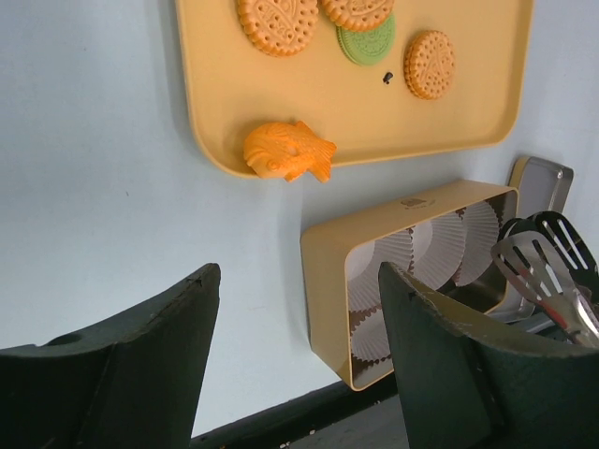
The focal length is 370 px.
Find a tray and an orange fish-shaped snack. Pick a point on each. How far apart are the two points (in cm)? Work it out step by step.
Tray: pixel (241, 88), depth ≈ 20.7 cm
Orange fish-shaped snack: pixel (279, 150), depth ≈ 20.4 cm
Gap across the image ≈ 4.2 cm
Depth gap = 20.7 - 20.4 = 0.3 cm
Straight-line distance = sqrt(gap across the image^2 + depth gap^2) = sqrt(4.2^2 + 0.3^2) = 4.2 cm
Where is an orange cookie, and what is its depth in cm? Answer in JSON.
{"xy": [279, 25], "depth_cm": 19.9}
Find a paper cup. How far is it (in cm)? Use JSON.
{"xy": [479, 217], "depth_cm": 33.6}
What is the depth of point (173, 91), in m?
0.191
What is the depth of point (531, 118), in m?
0.378
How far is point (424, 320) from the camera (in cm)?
9.5
